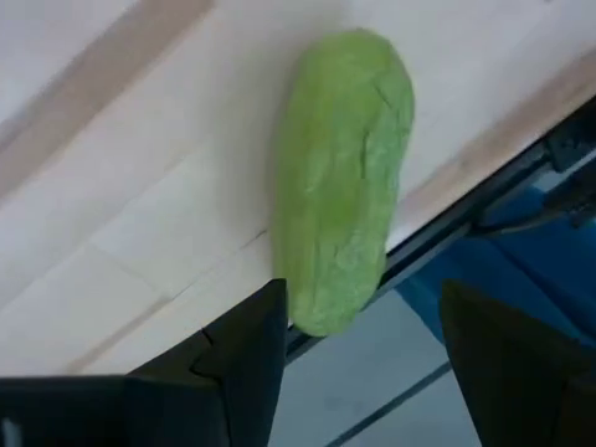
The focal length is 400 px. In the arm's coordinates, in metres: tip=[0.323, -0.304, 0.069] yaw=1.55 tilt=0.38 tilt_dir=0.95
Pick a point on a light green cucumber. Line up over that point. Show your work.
Light green cucumber: pixel (342, 186)
Where the gripper would land: (322, 229)
Error right in the picture ≈ 0.007 m
Error up in the picture ≈ 0.016 m
Picture right, in the arm's axes = (cos(yaw), sin(yaw)) = (cos(1.55), sin(1.55)) = (0.021, 1.000)
Picture up, in the arm's axes = (-sin(yaw), cos(yaw)) = (-1.000, 0.021)
Move = error right × picture right + error up × picture up = 0.007 × (0.021, 1.000) + 0.016 × (-1.000, 0.021) = (-0.016, 0.007) m
New position = tip + move = (0.323, -0.304) + (-0.016, 0.007) = (0.307, -0.297) m
Length of the move = √((-0.016)² + 0.007²) = 0.017 m
Lined up before moving (within 0.02 m)? 0.017 < 0.02, so yes
